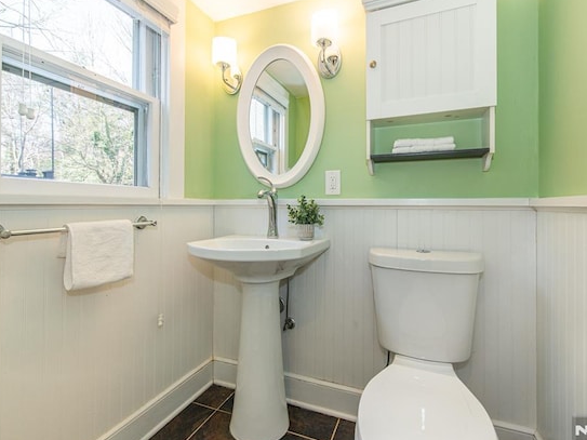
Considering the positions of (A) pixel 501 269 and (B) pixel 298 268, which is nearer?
(A) pixel 501 269

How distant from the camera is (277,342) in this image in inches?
52.4

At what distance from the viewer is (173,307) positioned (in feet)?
4.85

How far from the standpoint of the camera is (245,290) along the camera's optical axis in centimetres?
130

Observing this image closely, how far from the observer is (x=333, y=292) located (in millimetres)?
1472

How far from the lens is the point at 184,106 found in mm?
1536

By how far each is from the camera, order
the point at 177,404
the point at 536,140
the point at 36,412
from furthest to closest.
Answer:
the point at 177,404 > the point at 536,140 > the point at 36,412

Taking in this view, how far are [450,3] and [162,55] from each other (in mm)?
1295

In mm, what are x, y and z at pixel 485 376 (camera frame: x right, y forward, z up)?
(808, 1243, -658)

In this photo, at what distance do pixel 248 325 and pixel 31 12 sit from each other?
4.45 ft

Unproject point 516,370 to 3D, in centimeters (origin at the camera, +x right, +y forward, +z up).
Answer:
(91, 120, -61)

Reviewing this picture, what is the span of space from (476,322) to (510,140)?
765 mm

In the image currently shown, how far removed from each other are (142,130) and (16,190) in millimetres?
608

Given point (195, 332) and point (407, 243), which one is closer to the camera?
point (407, 243)

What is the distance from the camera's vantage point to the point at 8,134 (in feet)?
2.93

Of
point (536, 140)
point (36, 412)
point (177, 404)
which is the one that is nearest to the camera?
point (36, 412)

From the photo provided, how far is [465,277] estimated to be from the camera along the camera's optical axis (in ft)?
3.53

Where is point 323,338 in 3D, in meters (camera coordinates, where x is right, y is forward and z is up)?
(0.15, 1.50, -0.60)

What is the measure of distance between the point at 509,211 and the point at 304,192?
0.89m

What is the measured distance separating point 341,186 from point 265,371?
2.99 ft

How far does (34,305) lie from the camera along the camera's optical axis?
0.93 m

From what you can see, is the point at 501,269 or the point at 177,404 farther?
the point at 177,404

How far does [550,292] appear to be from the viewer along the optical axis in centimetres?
105
